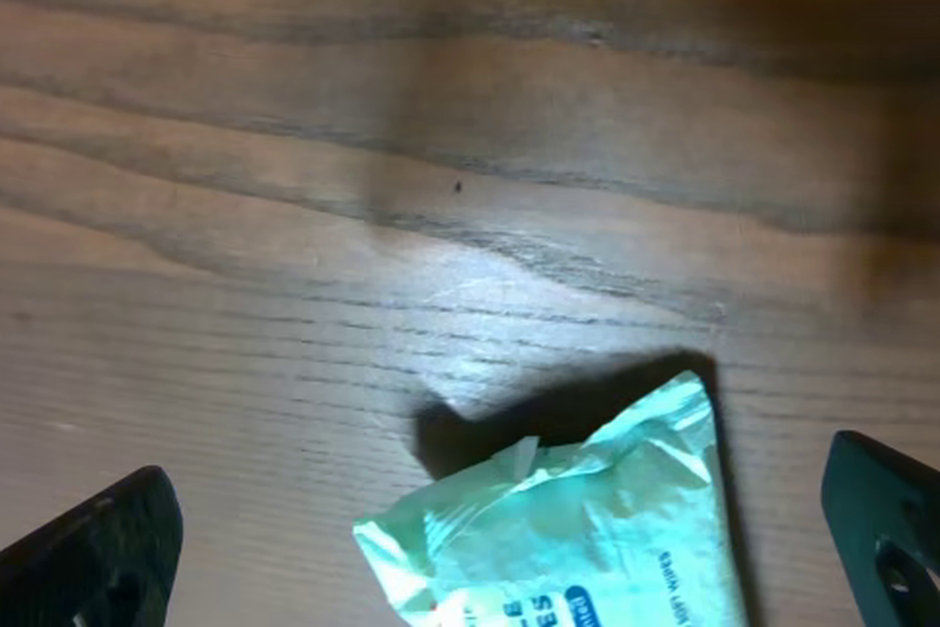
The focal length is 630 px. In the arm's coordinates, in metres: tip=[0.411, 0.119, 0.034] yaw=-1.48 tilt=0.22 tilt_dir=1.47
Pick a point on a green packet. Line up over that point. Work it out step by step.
Green packet: pixel (569, 536)
Spot straight below the gripper: (527, 360)
Offset right in the picture: about 0.012 m
Offset up in the picture: about -0.024 m
Picture right, in the arm's axes = (cos(yaw), sin(yaw)) = (cos(-1.48), sin(-1.48)) = (0.091, -0.996)
Picture up, in the arm's axes = (-sin(yaw), cos(yaw)) = (0.996, 0.091)
Move = offset right * picture right + offset up * picture up = 0.012 * (0.091, -0.996) + (-0.024) * (0.996, 0.091) = (-0.023, -0.014) m
New position = tip + move = (0.411, 0.119) + (-0.023, -0.014) = (0.388, 0.105) m
Distance to move = sqrt((-0.023)^2 + (-0.014)^2) = 0.027 m
Lined up before the move (within 0.02 m)? 0.027 >= 0.02, so no
